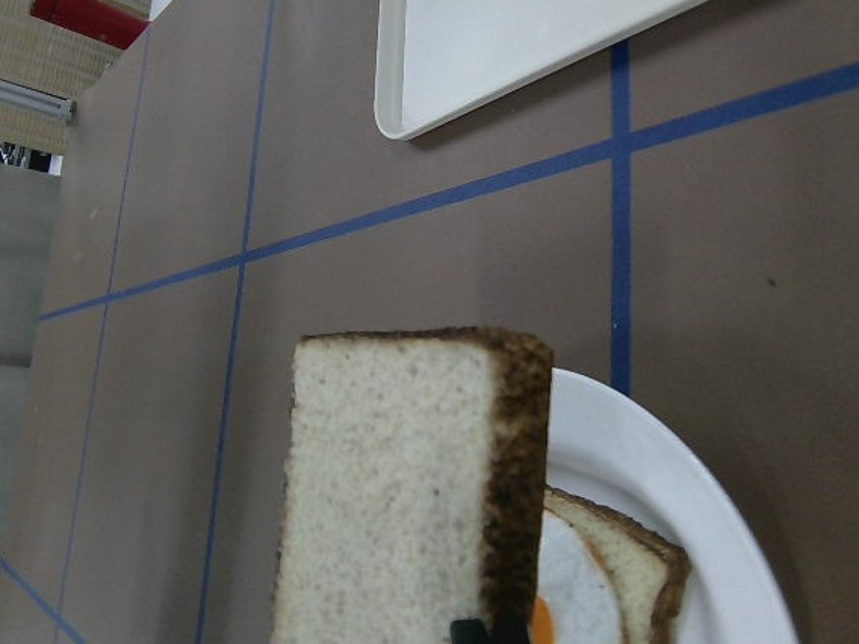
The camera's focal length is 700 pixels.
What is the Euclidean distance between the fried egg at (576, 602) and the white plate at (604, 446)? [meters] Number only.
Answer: 0.061
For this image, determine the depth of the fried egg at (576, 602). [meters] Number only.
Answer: 0.273
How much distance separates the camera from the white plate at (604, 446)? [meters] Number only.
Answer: 0.280
